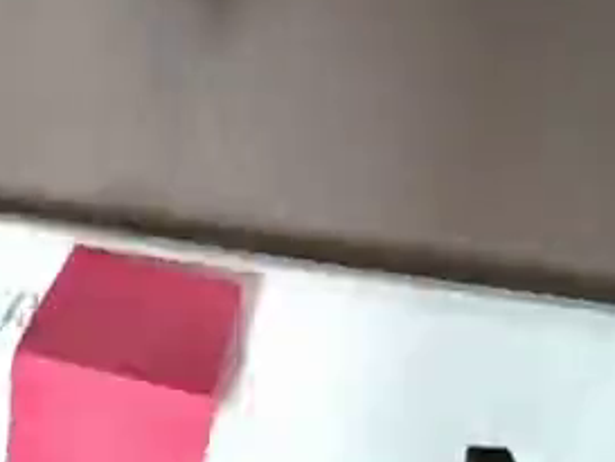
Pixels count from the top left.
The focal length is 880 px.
**What distance separates pixel (55, 370) from the camera, in inches? A rough figure will do.**
11

**How far from pixel (55, 370) is the block seen at (127, 386), in inches? A rough figure will do.**
1

**Estimate the camera's range to the block seen at (127, 386). Report lengths in inches. A rough figure will do.**
10

